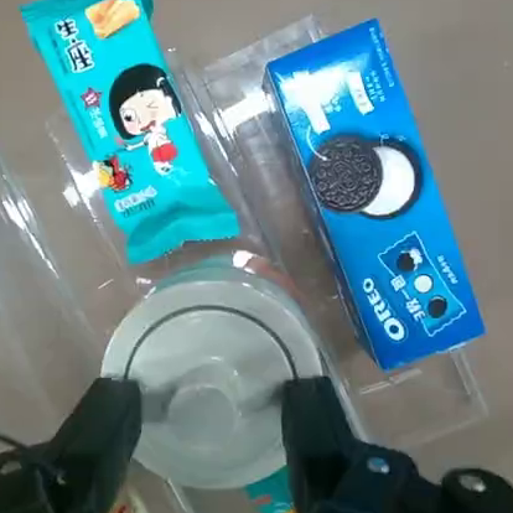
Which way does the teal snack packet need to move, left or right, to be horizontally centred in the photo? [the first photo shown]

right

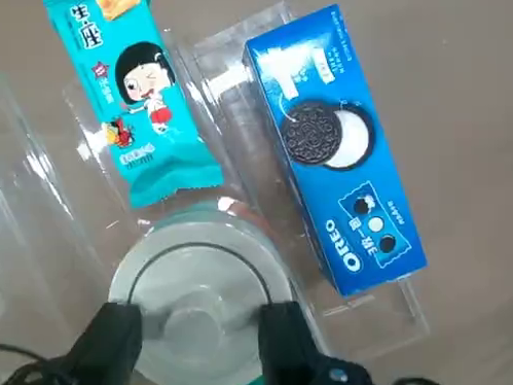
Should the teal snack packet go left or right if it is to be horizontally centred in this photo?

right

